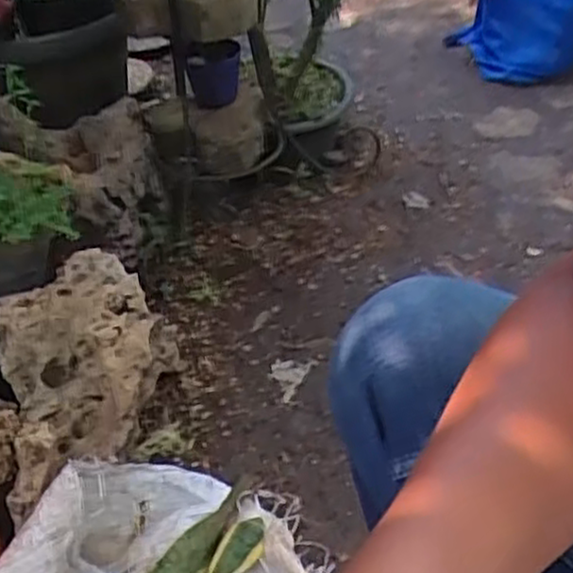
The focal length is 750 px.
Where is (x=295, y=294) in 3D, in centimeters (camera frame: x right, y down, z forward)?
(1.4, 1.4, 115.4)

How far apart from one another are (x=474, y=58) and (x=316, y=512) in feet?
4.174

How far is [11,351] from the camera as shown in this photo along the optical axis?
81.9 cm

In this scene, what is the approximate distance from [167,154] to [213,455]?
520mm

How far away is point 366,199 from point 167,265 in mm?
393

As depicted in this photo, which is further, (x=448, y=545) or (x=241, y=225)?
(x=241, y=225)

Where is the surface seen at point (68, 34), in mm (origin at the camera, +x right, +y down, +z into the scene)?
(-321, -370, 1112)

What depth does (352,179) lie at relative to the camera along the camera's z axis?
4.594ft

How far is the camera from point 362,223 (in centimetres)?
130.5

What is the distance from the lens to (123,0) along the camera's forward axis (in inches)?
40.25

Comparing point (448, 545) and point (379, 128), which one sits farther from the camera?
point (379, 128)

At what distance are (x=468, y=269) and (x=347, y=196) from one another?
0.877ft

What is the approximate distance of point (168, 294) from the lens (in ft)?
3.756

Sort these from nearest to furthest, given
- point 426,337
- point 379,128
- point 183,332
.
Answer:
point 426,337
point 183,332
point 379,128

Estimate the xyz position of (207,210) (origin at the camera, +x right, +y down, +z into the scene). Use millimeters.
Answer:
(-135, -127, 1281)

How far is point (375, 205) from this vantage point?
134.6 cm

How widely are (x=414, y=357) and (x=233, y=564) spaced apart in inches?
17.22

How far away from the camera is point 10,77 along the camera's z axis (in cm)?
80.3

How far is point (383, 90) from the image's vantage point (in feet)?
5.535

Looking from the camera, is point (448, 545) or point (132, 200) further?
point (132, 200)

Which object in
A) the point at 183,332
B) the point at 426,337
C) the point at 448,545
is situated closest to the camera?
the point at 448,545

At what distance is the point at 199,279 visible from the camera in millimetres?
1188

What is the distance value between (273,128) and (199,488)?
655 mm
